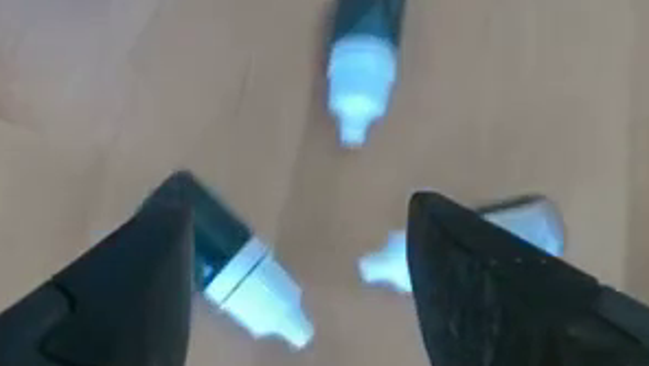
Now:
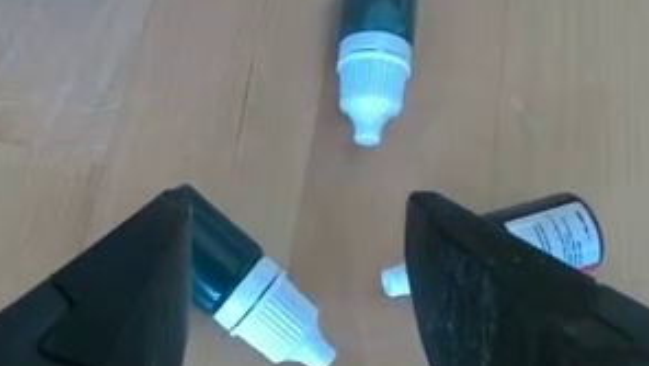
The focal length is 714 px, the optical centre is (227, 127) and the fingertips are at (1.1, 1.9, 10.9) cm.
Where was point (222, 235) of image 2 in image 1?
[214, 217]
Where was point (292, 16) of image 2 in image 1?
[288, 19]
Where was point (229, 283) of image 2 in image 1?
[220, 261]
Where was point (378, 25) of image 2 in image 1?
[368, 32]
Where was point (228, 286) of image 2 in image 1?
[218, 263]
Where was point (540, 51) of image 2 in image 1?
[516, 63]
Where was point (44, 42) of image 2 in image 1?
[58, 33]
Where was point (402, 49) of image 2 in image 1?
[389, 55]
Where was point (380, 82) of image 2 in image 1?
[367, 84]
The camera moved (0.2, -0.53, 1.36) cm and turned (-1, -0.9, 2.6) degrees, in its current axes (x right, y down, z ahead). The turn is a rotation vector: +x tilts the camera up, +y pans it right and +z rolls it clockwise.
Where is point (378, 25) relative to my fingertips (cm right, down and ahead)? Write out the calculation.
In image 1: (368, 32)
Lens distortion: small
With the camera's turn undone = (368, 32) rotated by (1, 0.9, -2.6) degrees = (375, 12)
Parallax in y = 12 − 25 = -13 px
Pixels from centre = 12 − 127 = -115 px
Depth = (focal length × move down − pixels from centre × move ahead) / parallax = (714 × (-0.53) − (-115) × 1.36) / (-13) = (-378.42 − (-156.4)) / (-13) = -222.02 / (-13) = 17.1 cm
Right of the camera = (x − centre x) × depth / focal length = (378 − 227) × 17.1 / 714 = 3.6 cm
Down from the camera = (y − centre y) × depth / focal length = (25 − 127) × 17.1 / 714 = -2.4 cm
From the fingertips = (right, down, depth) − fingertips = (3.6, -2.4, 17.1) − (1.1, 1.9, 10.9) = (2.5, -4.3, 6.2) cm
Between the fingers? no
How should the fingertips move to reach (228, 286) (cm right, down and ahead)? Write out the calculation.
In image 1: (218, 263)
Lens distortion: small
With the camera's turn undone = (218, 263) rotated by (1, 0.9, -2.6) degrees = (235, 250)
Parallax in y = 250 − 286 = -36 px
Pixels from centre = 250 − 127 = 123 px
Depth = (focal length × move down − pixels from centre × move ahead) / parallax = (714 × (-0.53) − 123 × 1.36) / (-36) = (-378.42 − 167.28) / (-36) = -545.7 / (-36) = 15.2 cm
Right of the camera = (x − centre x) × depth / focal length = (228 − 227) × 15.2 / 714 = 0.0 cm
Down from the camera = (y − centre y) × depth / focal length = (286 − 127) × 15.2 / 714 = 3.4 cm
From the fingertips = (right, down, depth) − fingertips = (0.0, 3.4, 15.2) − (1.1, 1.9, 10.9) = (-1.1, 1.5, 4.3) cm
Between the fingers? no
